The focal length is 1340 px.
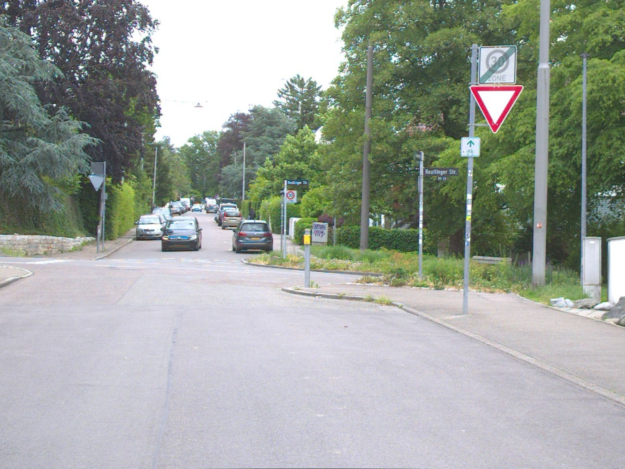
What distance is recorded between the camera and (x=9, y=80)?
55037mm

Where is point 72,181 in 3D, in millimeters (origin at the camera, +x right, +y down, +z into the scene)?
(-11708, -2556, 65181)

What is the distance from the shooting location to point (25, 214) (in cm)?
5719

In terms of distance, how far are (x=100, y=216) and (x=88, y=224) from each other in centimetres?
353

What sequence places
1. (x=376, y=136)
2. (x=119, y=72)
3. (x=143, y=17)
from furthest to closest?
(x=119, y=72), (x=143, y=17), (x=376, y=136)

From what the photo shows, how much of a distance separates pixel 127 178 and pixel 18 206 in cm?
1860

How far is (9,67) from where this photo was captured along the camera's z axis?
53.9 m

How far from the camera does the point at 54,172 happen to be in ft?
192

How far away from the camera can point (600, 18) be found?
45339 millimetres

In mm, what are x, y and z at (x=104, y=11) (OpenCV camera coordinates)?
(-10891, -11604, 69935)

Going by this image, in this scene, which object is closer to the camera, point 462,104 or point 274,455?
point 274,455

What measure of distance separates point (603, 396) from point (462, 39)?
45.7m

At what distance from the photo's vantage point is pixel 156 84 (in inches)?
2898

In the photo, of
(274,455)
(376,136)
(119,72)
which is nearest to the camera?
(274,455)

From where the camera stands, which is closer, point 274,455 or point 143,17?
point 274,455

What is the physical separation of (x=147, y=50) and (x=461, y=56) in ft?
71.0

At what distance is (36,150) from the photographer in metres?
57.0

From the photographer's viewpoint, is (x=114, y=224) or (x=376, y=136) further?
(x=114, y=224)

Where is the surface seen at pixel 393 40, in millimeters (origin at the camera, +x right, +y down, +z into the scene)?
(3420, -8139, 56518)

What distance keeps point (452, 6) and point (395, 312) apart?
3927 centimetres

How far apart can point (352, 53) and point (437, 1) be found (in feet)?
18.4

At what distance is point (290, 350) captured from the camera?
601 inches

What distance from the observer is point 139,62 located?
70.8 m
